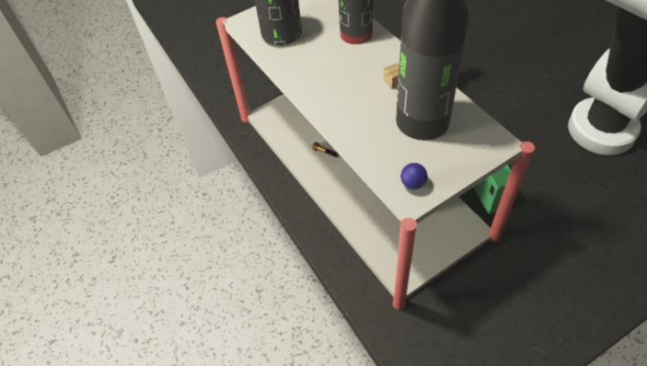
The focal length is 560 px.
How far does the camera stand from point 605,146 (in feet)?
3.281

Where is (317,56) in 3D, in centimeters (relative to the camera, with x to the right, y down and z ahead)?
(-1.0, -19.8, 86.9)

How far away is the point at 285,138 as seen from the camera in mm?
1073

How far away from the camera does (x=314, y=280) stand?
68.59 inches

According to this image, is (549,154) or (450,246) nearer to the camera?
(450,246)

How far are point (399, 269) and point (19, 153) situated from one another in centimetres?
186.1

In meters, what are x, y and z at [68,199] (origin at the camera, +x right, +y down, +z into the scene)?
(-0.896, 0.056, 1.987)

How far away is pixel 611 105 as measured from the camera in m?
0.949

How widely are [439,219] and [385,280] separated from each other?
0.493 feet

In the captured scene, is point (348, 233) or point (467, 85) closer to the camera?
point (348, 233)

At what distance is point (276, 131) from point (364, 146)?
36.4 cm

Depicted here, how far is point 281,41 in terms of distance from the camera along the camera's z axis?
87.4 cm

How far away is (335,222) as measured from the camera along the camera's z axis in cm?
95.6

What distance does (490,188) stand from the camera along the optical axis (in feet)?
3.042

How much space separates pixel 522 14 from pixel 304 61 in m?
0.670

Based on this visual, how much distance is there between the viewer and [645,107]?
0.931m
